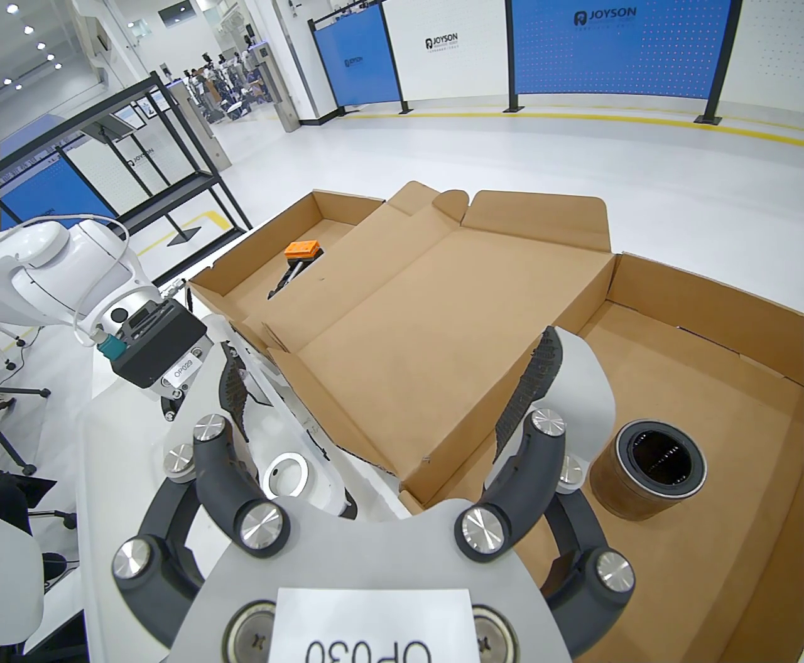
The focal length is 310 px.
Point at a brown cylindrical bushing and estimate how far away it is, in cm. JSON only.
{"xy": [671, 475], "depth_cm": 18.3}
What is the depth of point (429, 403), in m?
0.259
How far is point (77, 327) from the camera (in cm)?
29.9
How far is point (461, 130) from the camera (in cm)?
255.9
